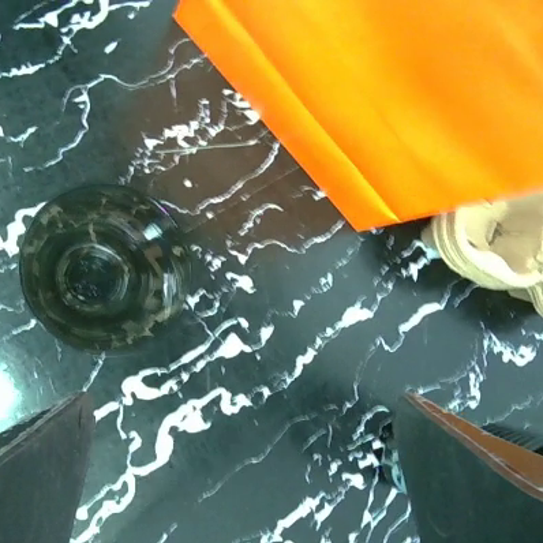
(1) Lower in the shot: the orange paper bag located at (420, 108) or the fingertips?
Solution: the fingertips
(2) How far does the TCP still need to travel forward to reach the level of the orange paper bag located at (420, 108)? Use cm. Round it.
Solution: about 20 centimeters
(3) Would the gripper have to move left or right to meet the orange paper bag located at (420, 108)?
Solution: right
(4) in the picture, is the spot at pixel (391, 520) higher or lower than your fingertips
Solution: lower
